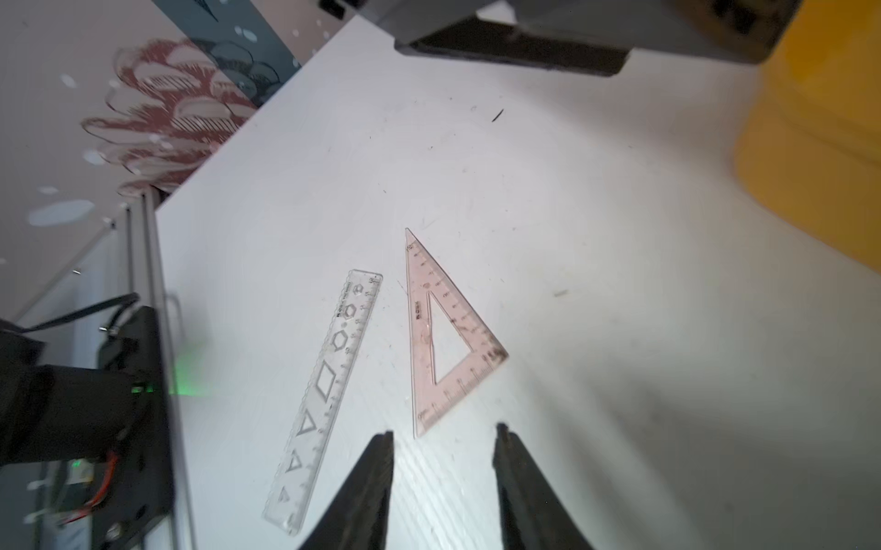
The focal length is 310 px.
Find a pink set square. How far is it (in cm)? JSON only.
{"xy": [420, 333], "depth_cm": 19.7}
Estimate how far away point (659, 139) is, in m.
0.19
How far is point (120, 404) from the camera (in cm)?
24.8
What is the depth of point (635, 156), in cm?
18.9
